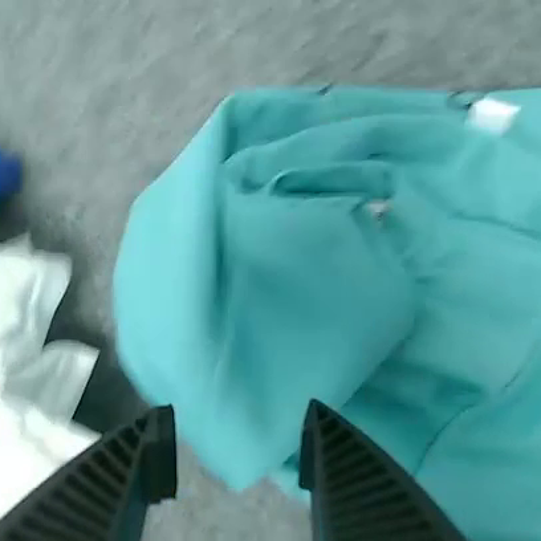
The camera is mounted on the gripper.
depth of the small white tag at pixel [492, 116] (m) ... 0.22
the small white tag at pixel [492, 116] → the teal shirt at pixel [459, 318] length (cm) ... 8
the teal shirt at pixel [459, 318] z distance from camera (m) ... 0.22
